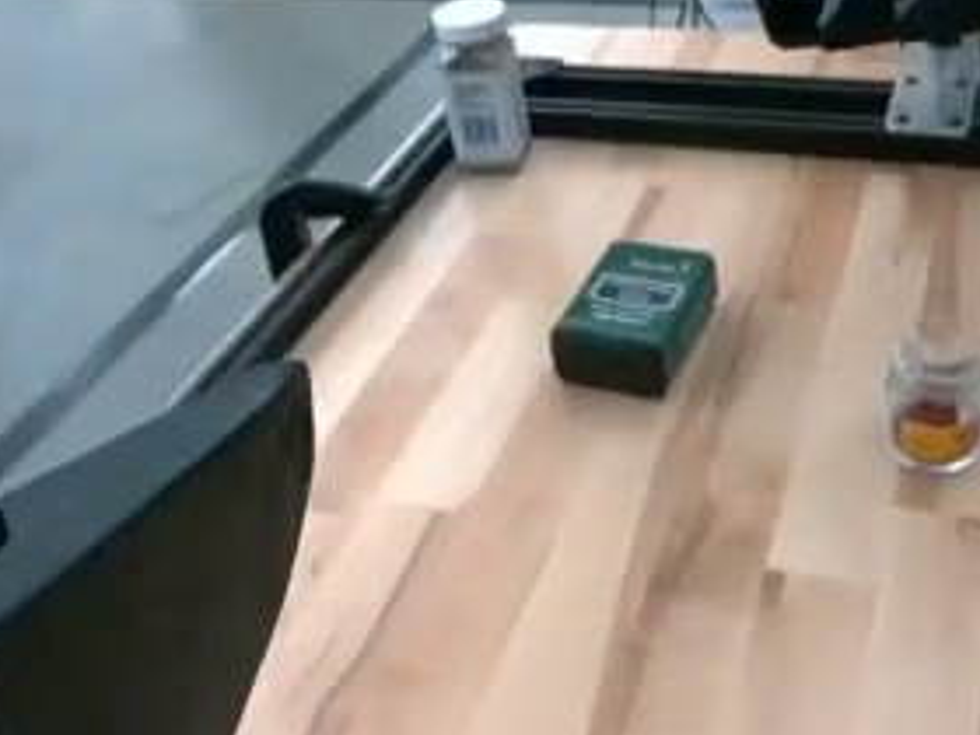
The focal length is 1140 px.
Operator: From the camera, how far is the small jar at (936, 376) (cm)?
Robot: 45.8cm
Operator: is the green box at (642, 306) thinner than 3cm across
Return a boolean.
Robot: false
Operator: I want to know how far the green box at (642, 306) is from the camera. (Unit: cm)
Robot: 55.2cm
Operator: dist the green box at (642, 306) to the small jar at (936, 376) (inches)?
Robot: 5.9in
